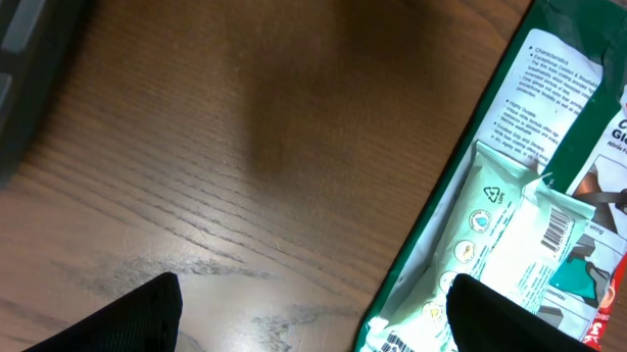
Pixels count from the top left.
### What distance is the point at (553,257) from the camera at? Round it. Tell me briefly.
Depth: 8 in.

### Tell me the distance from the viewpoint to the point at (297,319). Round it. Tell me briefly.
The depth is 8 in.

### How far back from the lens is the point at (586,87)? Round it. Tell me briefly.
About 8 in from the camera.

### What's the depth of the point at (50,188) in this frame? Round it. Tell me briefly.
Depth: 7 in.

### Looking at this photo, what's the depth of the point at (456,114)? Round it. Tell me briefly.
8 in.

